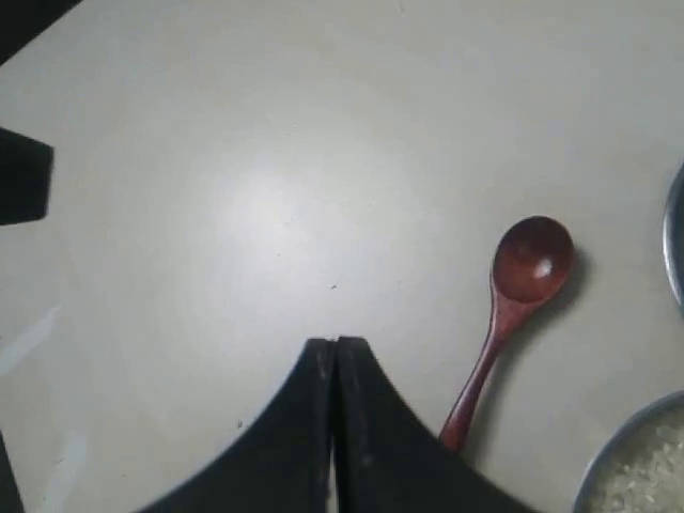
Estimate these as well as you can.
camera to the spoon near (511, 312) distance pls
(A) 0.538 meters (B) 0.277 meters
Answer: (B) 0.277 meters
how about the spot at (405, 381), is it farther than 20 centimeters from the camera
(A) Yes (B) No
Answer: (A) Yes
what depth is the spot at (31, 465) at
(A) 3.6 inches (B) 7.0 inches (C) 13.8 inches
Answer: (C) 13.8 inches
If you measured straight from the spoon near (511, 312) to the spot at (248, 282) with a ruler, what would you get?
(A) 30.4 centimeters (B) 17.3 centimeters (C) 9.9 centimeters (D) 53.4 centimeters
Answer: (B) 17.3 centimeters
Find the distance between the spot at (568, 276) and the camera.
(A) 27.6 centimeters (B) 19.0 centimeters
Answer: (A) 27.6 centimeters
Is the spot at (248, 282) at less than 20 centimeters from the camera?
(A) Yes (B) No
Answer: (B) No
